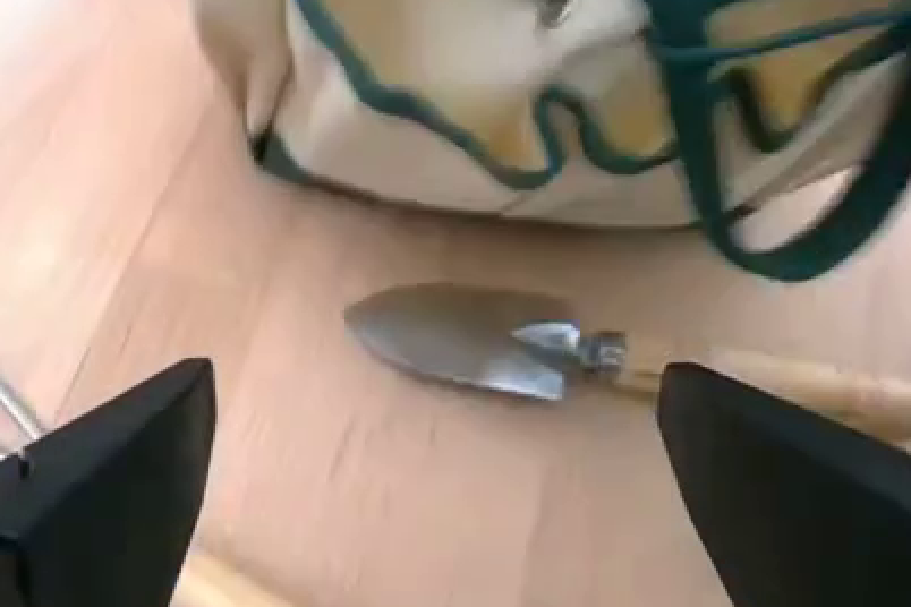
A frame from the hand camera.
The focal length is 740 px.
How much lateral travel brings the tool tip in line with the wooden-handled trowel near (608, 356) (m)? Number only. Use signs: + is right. 0.057
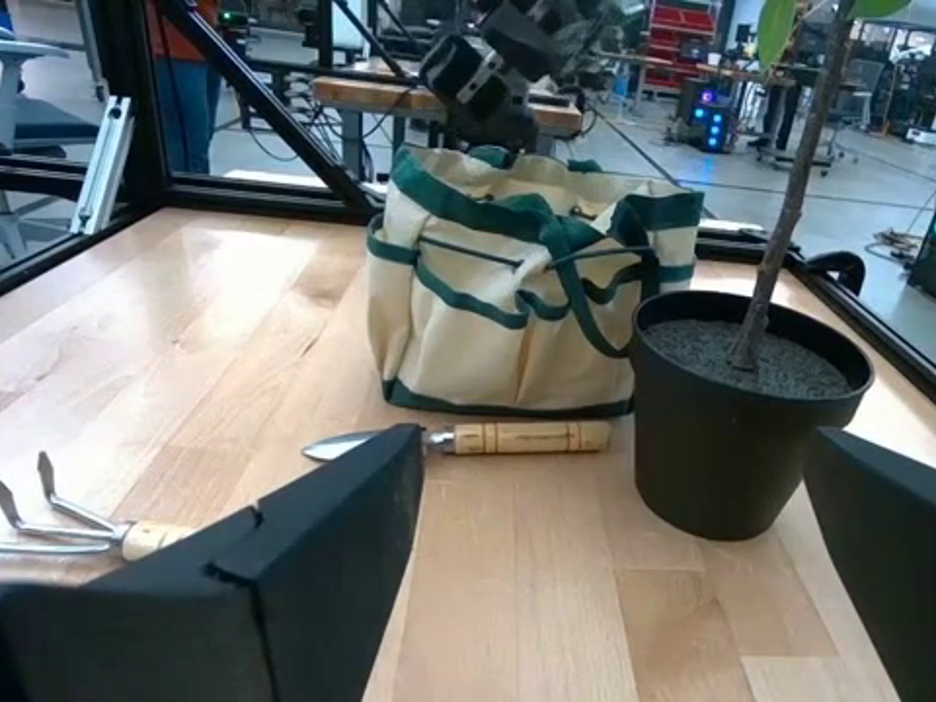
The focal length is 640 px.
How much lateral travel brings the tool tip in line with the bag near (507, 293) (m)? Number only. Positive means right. -0.040
